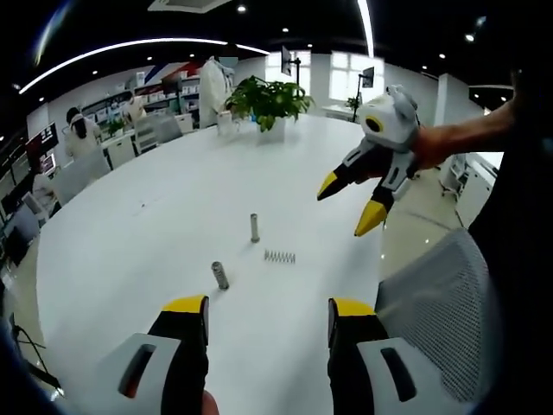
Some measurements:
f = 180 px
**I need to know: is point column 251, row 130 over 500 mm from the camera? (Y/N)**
Y

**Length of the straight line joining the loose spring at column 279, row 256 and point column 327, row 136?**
around 909 mm

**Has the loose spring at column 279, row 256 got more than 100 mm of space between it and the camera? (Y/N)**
Y

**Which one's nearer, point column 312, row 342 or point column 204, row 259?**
point column 312, row 342

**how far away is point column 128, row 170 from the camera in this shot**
around 665 mm

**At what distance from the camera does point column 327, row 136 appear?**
around 972 mm

